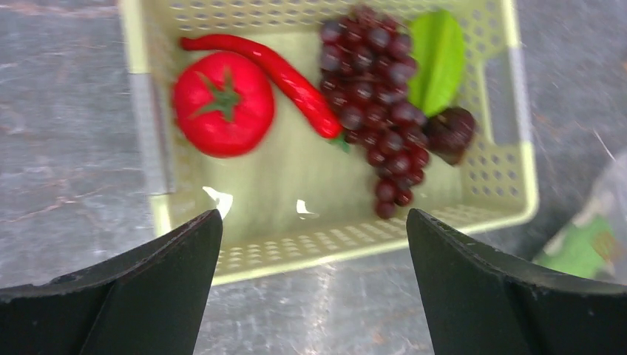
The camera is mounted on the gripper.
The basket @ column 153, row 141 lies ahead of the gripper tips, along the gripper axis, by 67 millimetres.
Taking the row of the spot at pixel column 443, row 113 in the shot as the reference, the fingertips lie below it.
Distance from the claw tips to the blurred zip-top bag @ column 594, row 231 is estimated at 335 millimetres.
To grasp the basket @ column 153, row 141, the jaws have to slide left.
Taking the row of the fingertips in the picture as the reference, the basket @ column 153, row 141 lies above it.
